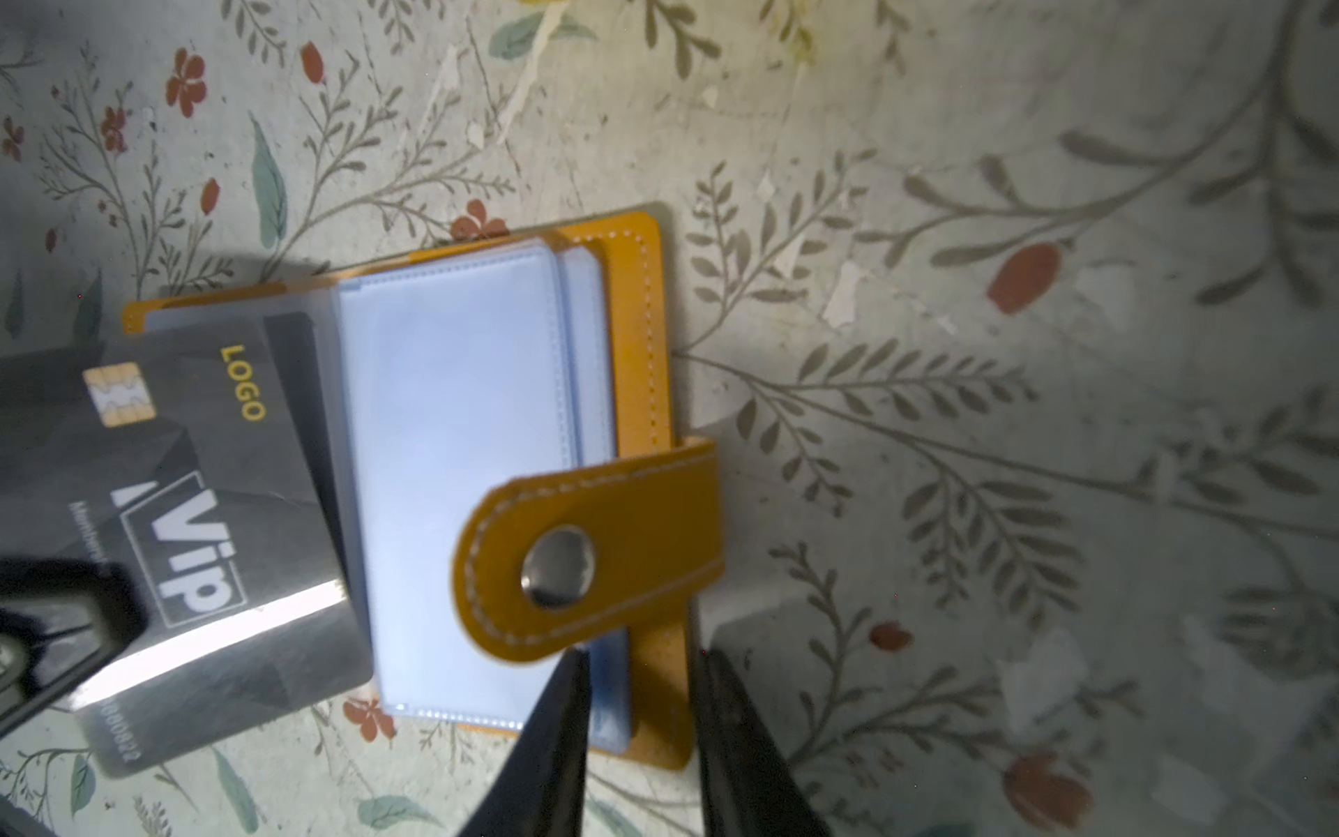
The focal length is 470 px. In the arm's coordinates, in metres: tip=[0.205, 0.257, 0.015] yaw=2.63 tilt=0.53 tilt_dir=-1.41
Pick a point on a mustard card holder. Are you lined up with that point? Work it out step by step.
Mustard card holder: pixel (637, 326)
Going straight down, the gripper lands at: (642, 677)
Error right in the picture ≈ 0.000 m
Error up in the picture ≈ 0.065 m
Picture right, in the arm's axes = (cos(yaw), sin(yaw)) = (cos(2.63), sin(2.63)) = (-0.872, 0.490)
Picture up, in the arm's axes = (-sin(yaw), cos(yaw)) = (-0.490, -0.872)
Move = error right * picture right + error up * picture up = 0.000 * (-0.872, 0.490) + 0.065 * (-0.490, -0.872) = (-0.032, -0.057) m
Target = tip + move = (0.205, 0.257) + (-0.032, -0.057) = (0.173, 0.200) m
Length of the move = sqrt((-0.032)^2 + (-0.057)^2) = 0.065 m
Lined up (within 0.02 m)? 0.065 >= 0.02, so no
